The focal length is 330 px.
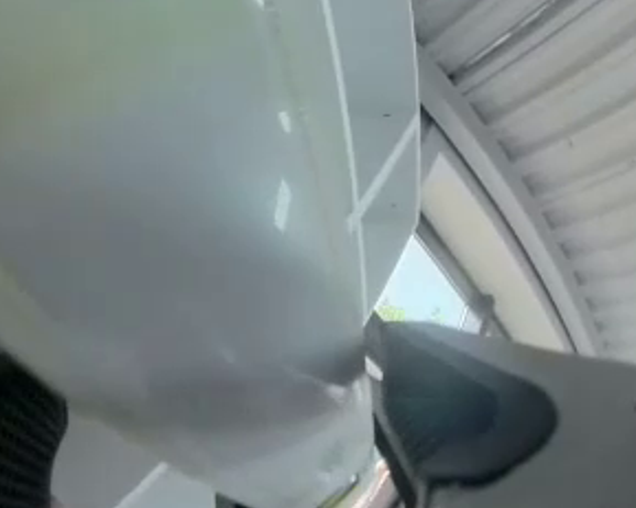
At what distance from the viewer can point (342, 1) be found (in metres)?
0.502

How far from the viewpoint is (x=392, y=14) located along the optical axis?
493 mm

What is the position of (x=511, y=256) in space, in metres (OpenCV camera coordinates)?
(0.932, 0.047, 1.627)

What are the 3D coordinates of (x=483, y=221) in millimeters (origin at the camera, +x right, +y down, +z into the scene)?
(767, -123, 1566)

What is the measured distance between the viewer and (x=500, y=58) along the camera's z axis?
125.6 centimetres

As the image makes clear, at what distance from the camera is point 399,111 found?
62.9 centimetres

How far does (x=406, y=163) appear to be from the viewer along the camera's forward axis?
0.713 m

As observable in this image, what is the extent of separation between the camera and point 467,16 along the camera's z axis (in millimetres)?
1179

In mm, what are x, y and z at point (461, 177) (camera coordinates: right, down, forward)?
(644, -312, 1476)

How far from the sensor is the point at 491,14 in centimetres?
114.3

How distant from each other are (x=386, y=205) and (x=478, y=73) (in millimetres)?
1017

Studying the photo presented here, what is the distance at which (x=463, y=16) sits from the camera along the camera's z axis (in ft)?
3.897

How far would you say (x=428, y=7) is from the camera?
4.004 ft
